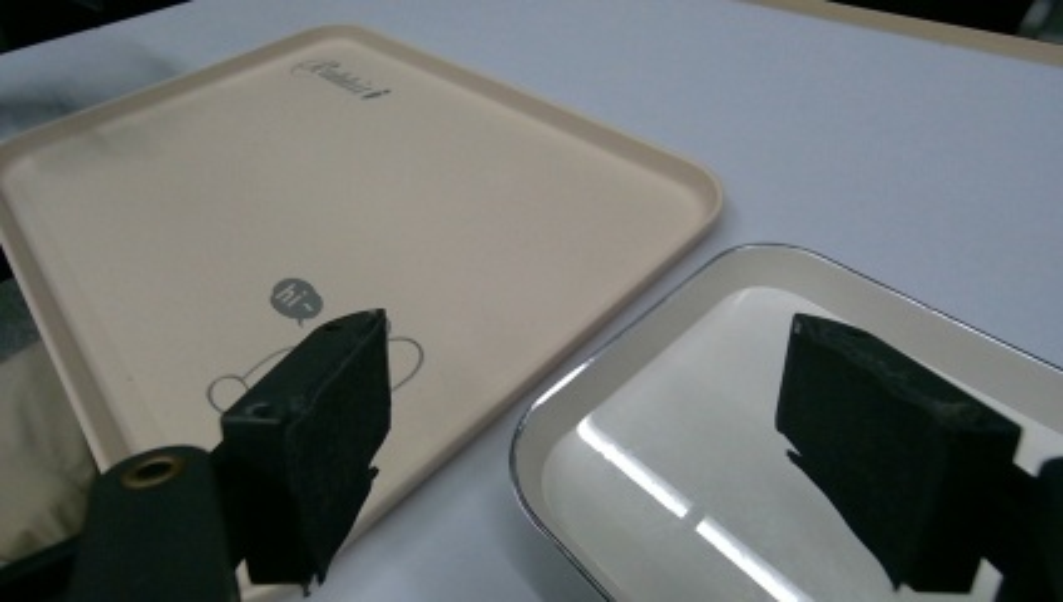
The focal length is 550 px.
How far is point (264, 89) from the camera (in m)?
0.393
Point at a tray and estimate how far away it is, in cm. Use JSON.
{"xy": [329, 179], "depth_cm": 30.4}
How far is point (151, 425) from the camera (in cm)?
20.6
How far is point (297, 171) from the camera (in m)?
0.313
